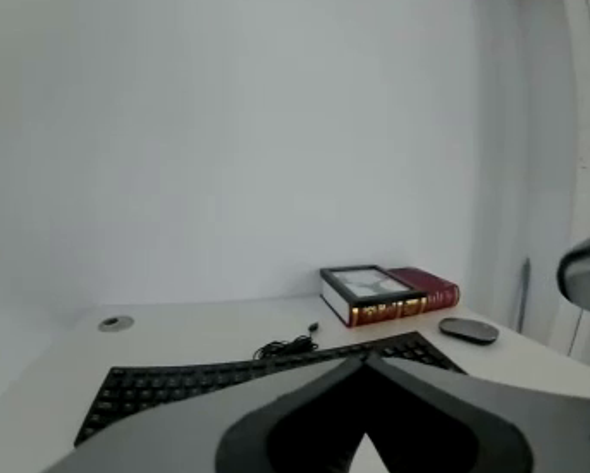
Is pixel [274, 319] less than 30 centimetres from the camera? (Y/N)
N

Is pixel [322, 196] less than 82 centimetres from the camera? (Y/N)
Y

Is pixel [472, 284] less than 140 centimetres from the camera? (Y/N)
Y

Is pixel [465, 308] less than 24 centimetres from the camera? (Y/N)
N

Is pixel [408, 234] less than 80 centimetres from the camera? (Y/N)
Y

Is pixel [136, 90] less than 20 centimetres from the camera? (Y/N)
N

